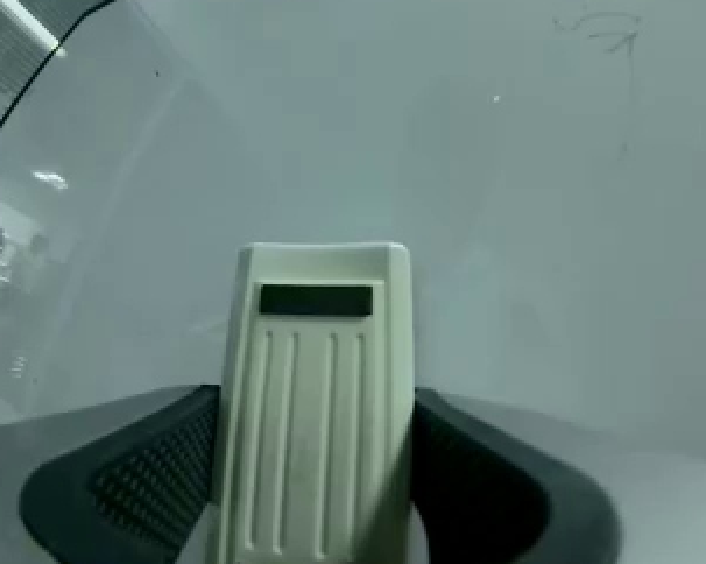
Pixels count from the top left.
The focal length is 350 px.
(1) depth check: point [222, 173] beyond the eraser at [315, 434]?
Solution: Yes
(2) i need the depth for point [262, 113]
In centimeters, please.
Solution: 18.1cm
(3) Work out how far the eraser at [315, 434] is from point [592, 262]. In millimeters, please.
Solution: 106mm
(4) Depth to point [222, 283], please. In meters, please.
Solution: 0.150m
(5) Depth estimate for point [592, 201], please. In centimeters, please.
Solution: 11.8cm
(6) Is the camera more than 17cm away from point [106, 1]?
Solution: Yes
